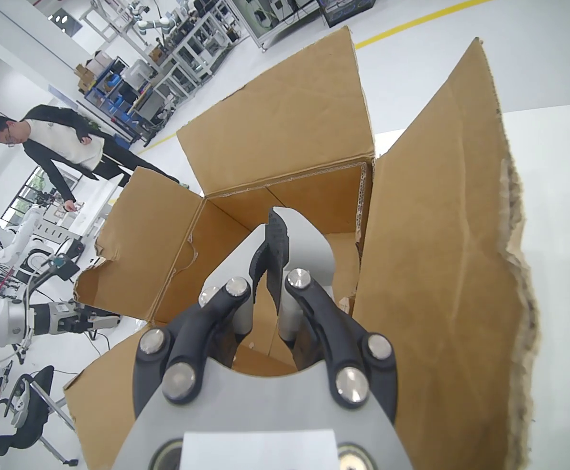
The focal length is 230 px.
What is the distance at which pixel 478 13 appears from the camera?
4.175 ft

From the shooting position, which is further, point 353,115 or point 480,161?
point 353,115

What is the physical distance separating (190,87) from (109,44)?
205.8cm

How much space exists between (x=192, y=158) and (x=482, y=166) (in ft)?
1.25

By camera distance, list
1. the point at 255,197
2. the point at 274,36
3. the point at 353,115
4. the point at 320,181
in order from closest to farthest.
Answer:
the point at 353,115
the point at 320,181
the point at 255,197
the point at 274,36

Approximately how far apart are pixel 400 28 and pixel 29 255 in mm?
3303

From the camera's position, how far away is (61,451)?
4.914ft

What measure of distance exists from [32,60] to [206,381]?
7.47m

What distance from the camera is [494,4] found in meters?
1.23

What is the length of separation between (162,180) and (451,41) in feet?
6.26

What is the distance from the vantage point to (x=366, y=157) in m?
0.22

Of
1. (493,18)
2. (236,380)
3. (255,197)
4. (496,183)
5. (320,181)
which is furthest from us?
(493,18)

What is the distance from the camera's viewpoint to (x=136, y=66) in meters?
4.21

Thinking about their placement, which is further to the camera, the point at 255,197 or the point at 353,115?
the point at 255,197

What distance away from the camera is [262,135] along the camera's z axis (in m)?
0.28

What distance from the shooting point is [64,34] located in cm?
407.5

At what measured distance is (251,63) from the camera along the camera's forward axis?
10.702ft

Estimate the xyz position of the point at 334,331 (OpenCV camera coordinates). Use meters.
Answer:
(0.015, 0.030, 0.072)

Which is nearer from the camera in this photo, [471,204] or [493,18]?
[471,204]

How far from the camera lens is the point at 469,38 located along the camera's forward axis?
1232 millimetres

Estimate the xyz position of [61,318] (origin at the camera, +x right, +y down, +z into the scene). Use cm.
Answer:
(-41.4, 15.7, 38.5)

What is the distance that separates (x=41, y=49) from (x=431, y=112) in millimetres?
7546

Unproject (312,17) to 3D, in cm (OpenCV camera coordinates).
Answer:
(36.3, -284.5, 275.5)
